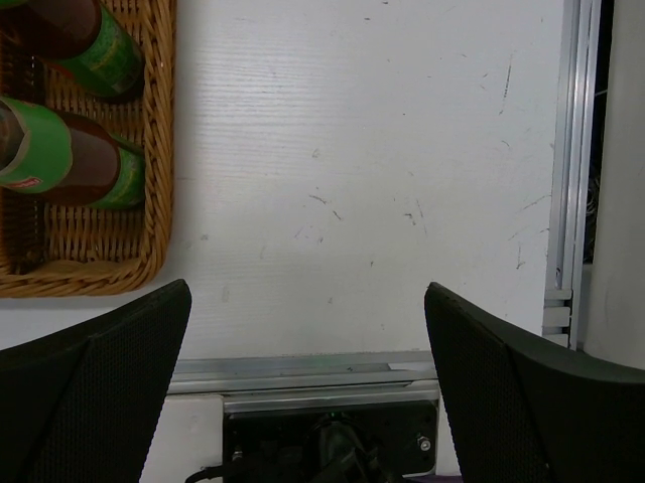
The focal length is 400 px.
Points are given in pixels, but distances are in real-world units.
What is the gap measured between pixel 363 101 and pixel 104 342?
0.306 metres

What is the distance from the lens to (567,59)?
389 millimetres

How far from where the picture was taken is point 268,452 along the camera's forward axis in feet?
1.171

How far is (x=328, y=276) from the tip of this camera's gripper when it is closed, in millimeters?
205

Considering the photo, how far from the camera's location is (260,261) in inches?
13.51

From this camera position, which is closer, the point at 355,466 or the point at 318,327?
the point at 355,466

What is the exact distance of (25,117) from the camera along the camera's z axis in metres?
0.162

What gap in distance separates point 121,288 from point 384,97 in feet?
0.860

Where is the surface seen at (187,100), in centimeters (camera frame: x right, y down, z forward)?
(-11.0, -12.1, 32.1)

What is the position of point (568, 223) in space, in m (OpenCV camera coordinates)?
(0.259, -0.025, 0.411)

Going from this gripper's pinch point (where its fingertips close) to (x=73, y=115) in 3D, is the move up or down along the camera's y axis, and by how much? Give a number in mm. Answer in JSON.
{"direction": "up", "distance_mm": 86}

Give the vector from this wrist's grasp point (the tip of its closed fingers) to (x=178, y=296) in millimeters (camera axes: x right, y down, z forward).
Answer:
(-45, 1, -9)

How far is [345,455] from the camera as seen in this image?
26.2cm

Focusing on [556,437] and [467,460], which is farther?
[467,460]

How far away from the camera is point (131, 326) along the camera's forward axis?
0.104m

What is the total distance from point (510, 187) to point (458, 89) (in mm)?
105

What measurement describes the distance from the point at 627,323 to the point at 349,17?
16.21 inches

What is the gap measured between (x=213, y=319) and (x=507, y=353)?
0.294 meters

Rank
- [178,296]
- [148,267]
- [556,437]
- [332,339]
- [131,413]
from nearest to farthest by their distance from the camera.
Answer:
[556,437]
[131,413]
[178,296]
[148,267]
[332,339]

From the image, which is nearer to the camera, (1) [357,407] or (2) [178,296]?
(2) [178,296]

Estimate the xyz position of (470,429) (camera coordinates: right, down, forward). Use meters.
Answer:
(0.039, 0.048, 0.104)

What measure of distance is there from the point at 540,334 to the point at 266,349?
27.4cm

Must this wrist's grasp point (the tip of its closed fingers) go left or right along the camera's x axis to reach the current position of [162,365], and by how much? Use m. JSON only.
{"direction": "left", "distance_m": 0.045}

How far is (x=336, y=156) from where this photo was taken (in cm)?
34.5

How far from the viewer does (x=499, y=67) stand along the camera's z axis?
36.1cm

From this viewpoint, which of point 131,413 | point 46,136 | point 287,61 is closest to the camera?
point 131,413

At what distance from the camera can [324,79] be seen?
13.26 inches
